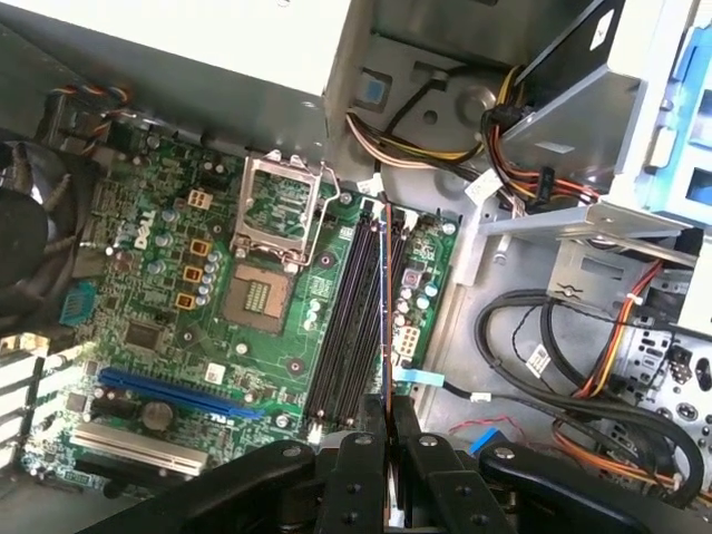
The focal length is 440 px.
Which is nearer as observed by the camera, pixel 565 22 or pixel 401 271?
pixel 565 22

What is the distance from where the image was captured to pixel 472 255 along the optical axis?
0.303 m

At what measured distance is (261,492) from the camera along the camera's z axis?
3.65 inches

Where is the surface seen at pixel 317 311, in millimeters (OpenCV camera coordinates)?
(-26, 30, 296)

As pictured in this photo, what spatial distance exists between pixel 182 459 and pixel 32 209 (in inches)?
6.97

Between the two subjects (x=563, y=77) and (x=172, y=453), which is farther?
(x=172, y=453)

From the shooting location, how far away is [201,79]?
17.0 centimetres

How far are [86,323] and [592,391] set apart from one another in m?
0.332

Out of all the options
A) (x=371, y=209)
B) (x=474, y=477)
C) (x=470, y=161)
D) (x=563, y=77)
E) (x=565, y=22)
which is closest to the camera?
(x=474, y=477)

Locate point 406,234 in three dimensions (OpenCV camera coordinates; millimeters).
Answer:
(33, -21, 288)

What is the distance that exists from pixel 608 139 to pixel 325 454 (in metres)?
0.196

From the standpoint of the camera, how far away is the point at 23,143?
7.35 inches

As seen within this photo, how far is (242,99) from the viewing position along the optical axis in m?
0.182

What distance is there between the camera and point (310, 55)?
5.91 inches

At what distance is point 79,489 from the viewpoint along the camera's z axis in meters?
0.296

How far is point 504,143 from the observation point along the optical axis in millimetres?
256

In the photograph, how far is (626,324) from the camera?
0.248 m

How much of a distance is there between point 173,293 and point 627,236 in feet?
0.865

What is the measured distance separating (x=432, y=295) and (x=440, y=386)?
0.195 ft

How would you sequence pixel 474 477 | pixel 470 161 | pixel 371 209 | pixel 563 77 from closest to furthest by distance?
pixel 474 477
pixel 563 77
pixel 371 209
pixel 470 161

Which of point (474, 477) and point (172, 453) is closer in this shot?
point (474, 477)

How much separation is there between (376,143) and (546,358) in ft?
0.626

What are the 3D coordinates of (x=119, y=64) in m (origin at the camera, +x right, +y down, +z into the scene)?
(-0.097, -0.084, 0.181)
